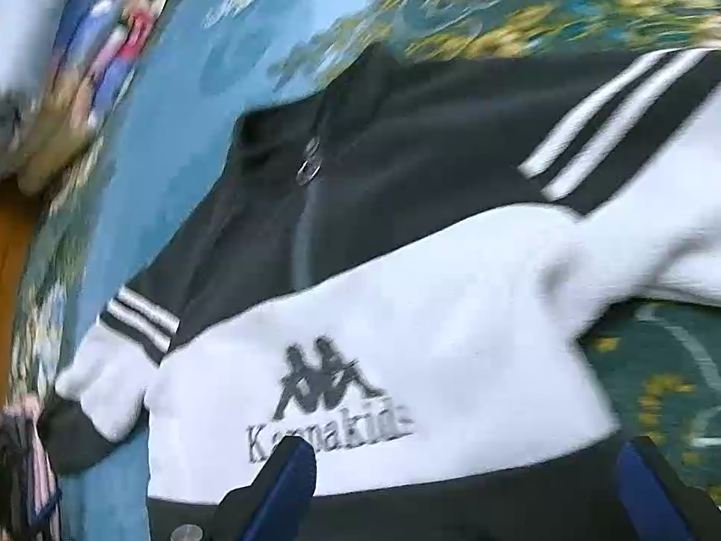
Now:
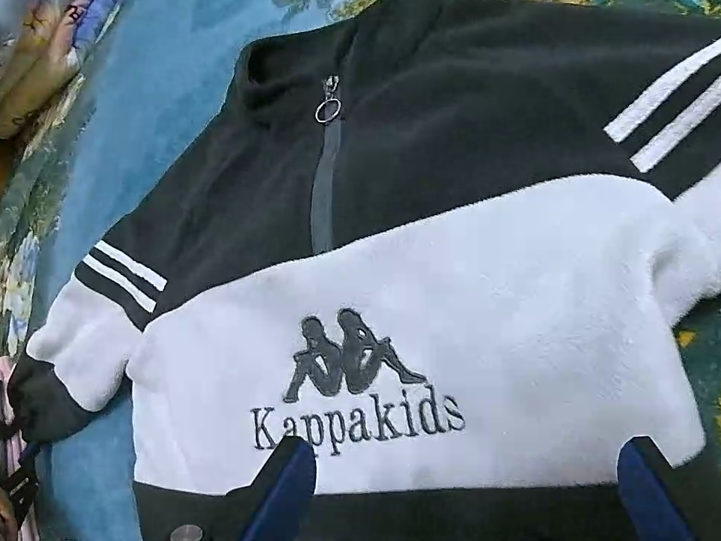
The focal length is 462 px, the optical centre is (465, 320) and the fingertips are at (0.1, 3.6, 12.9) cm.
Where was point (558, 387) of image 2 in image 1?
[484, 390]
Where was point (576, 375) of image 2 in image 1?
[498, 377]
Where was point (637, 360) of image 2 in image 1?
[547, 364]
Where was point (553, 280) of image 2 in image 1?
[486, 298]
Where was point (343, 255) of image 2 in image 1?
[318, 292]
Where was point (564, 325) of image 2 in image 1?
[494, 337]
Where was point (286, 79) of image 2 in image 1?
[274, 144]
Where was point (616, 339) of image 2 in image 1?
[532, 346]
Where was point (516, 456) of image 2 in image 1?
[458, 455]
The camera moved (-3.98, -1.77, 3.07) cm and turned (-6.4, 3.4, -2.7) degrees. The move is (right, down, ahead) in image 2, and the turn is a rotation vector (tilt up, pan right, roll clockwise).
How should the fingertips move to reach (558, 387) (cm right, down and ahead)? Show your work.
Same point in image 1: (484, 390)
Lens distortion: small
With the camera's turn undone = (484, 390) rotated by (6.4, -3.4, 2.7) degrees = (454, 338)
Parallax in x = 454 − 558 = -104 px
Pixels from centre = 454 − 465 = -11 px
Depth = (focal length × move right − pixels from centre × move ahead) / parallax = (462 × (-3.98) − (-11) × 3.07) / (-104) = (-1838.76 − (-33.77)) / (-104) = -1804.99 / (-104) = 17.4 cm
Right of the camera = (x − centre x) × depth / focal length = (558 − 465) × 17.4 / 462 = 3.5 cm
Down from the camera = (y − centre y) × depth / focal length = (387 − 320) × 17.4 / 462 = 2.5 cm
Offset = (right, down, depth) − fingertips = (3.5, 2.5, 17.4) − (0.1, 3.6, 12.9) = (3.4, -1.1, 4.5) cm
Is that point where the fingertips would close? no
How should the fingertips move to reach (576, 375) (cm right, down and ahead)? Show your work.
Same point in image 1: (498, 377)
Lens distortion: small
With the camera's turn undone = (498, 377) rotated by (6.4, -3.4, 2.7) degrees = (469, 326)
Parallax in x = 469 − 576 = -107 px
Pixels from centre = 469 − 465 = 4 px
Depth = (focal length × move right − pixels from centre × move ahead) / parallax = (462 × (-3.98) − 4 × 3.07) / (-107) = (-1838.76 − 12.28) / (-107) = -1851.04 / (-107) = 17.3 cm
Right of the camera = (x − centre x) × depth / focal length = (576 − 465) × 17.3 / 462 = 4.2 cm
Down from the camera = (y − centre y) × depth / focal length = (375 − 320) × 17.3 / 462 = 2.1 cm
Offset = (right, down, depth) − fingertips = (4.2, 2.1, 17.3) − (0.1, 3.6, 12.9) = (4.1, -1.5, 4.4) cm
Is that point where the fingertips would close? no
